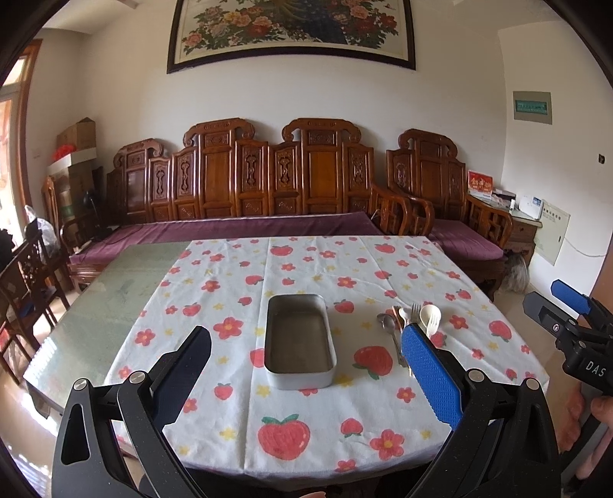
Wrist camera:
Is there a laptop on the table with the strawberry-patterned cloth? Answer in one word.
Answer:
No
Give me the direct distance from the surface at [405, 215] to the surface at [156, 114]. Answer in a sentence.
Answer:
I get 181 centimeters.
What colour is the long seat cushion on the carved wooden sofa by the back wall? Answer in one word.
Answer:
Purple
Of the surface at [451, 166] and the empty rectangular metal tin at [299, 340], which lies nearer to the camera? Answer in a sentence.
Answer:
That would be the empty rectangular metal tin at [299, 340].
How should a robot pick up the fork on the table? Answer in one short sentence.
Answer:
Grip it gently by the handle and keep the prongs pointed away from people.
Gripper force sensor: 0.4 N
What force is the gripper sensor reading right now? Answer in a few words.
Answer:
0.4 N
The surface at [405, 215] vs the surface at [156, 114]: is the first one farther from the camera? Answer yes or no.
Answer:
no
